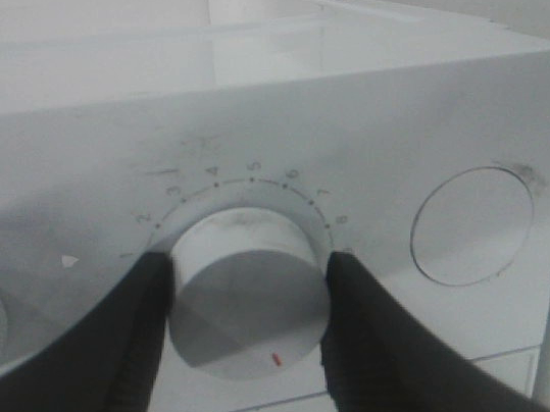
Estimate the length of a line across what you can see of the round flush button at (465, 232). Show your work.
Actual size ≈ 3.4 cm
Edge pixels: (424, 274), (520, 179)
Size in pixels = √((520 − 424)² + (274 − 179)²) = 135 px
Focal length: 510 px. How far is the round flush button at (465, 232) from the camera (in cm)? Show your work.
Distance from the camera = focal length × actual size / size in pixels = 510 × 3.4 / 135 = 12.8 cm
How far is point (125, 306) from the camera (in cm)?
8.9
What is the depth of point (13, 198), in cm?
10.7
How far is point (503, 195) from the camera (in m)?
0.13
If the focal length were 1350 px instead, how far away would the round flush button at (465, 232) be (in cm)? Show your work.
Distance from the camera = focal length × actual size / size in pixels = 1350 × 3.4 / 135 = 34.0 cm
